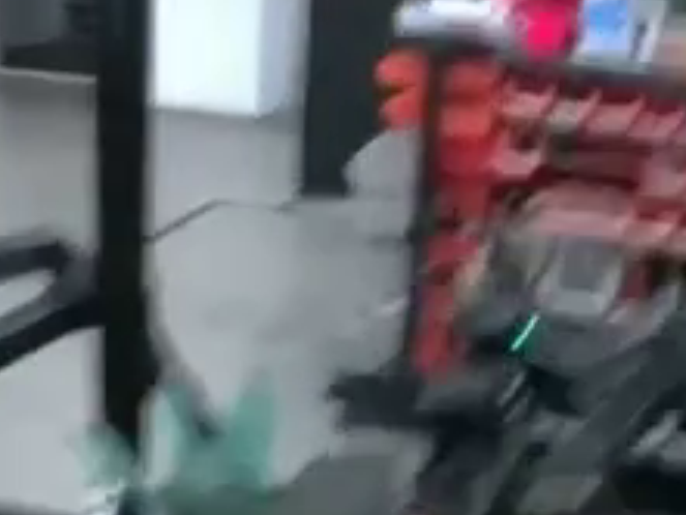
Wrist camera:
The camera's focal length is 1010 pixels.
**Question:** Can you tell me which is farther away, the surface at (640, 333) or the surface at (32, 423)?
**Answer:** The surface at (32, 423).

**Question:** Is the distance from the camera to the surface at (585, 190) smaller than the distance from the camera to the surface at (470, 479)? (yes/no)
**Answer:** No.

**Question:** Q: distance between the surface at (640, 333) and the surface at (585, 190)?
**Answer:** 1.74 metres.

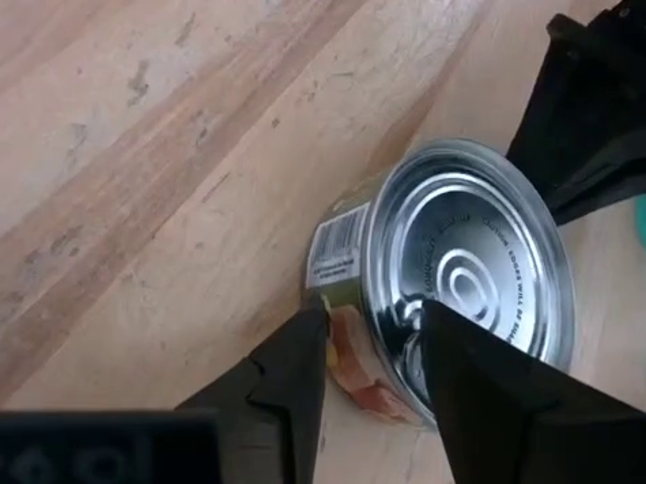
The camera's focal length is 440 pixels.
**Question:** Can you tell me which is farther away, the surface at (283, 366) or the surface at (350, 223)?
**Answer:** The surface at (350, 223).

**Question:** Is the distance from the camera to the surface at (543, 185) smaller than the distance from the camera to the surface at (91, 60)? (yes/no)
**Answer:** No.

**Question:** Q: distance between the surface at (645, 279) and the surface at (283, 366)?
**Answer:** 0.24 metres.

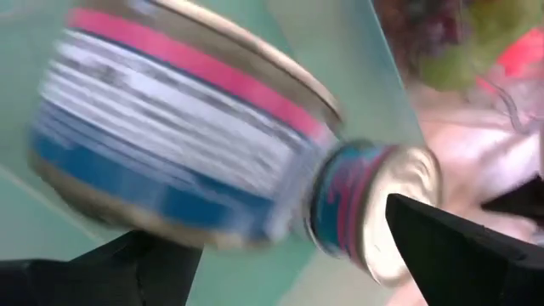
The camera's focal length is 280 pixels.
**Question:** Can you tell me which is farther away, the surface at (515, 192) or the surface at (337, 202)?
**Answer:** The surface at (515, 192).

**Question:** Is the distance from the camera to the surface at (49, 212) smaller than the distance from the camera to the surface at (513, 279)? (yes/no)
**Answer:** No.

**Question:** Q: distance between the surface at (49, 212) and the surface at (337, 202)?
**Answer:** 0.15 metres.

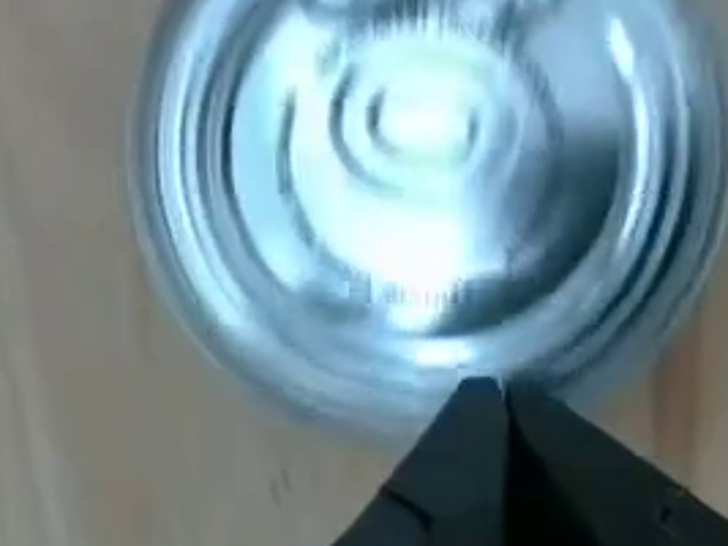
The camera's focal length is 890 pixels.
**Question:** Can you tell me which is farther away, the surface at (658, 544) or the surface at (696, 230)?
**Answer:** The surface at (696, 230).

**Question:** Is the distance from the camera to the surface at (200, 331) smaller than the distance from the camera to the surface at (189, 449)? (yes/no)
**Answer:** Yes.

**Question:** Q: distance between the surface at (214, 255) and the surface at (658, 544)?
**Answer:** 0.10 metres.

